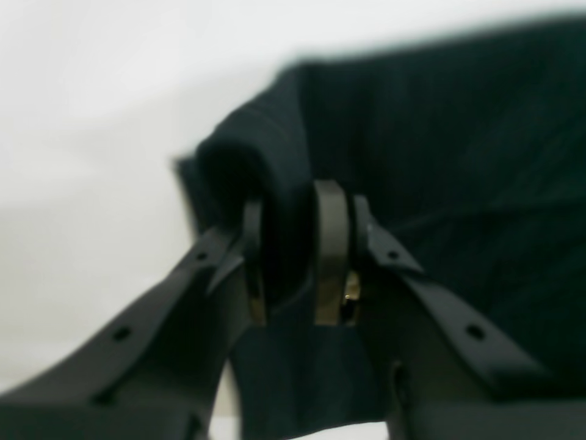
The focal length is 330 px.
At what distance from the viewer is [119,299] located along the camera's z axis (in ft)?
0.61

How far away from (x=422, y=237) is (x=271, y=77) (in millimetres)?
97

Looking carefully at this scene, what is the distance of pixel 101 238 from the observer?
0.18m

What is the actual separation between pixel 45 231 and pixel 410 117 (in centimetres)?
19.5

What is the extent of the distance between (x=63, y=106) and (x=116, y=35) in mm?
44

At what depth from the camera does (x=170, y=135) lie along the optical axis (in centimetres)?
16.0

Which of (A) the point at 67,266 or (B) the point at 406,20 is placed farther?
(A) the point at 67,266

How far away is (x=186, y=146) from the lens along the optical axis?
0.16m

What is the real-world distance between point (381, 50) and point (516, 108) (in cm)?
6.0

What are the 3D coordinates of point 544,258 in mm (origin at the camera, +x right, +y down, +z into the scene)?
(112, 17, 144)

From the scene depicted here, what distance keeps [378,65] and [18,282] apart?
0.22 m

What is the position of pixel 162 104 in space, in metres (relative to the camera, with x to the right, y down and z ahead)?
(-0.061, -0.054, 0.157)

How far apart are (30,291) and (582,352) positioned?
291 mm

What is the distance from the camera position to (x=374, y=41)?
137 millimetres

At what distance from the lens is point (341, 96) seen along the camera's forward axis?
13.6cm

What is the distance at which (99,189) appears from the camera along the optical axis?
0.567ft

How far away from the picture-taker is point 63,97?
6.43 inches

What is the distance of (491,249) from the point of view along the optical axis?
14.4 centimetres

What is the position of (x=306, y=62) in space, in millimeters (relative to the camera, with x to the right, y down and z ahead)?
(6, -67, 141)
